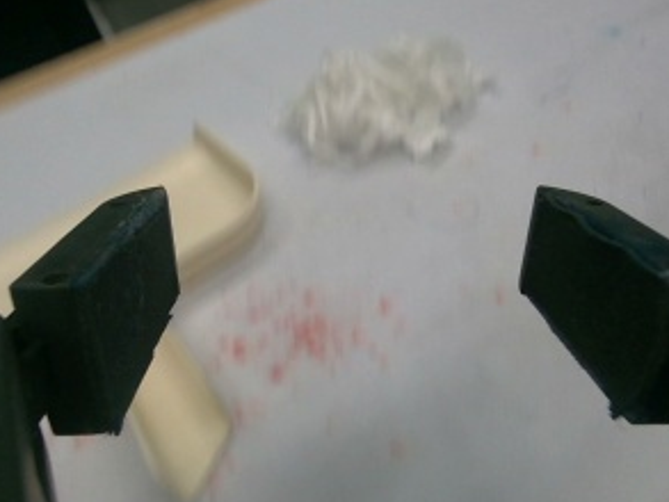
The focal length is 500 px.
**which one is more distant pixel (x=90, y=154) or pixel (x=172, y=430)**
pixel (x=90, y=154)

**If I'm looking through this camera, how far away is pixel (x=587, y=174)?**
around 226mm

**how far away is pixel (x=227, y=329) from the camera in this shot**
around 195mm

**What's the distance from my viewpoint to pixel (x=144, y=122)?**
around 297mm

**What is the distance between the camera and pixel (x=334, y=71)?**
around 305mm

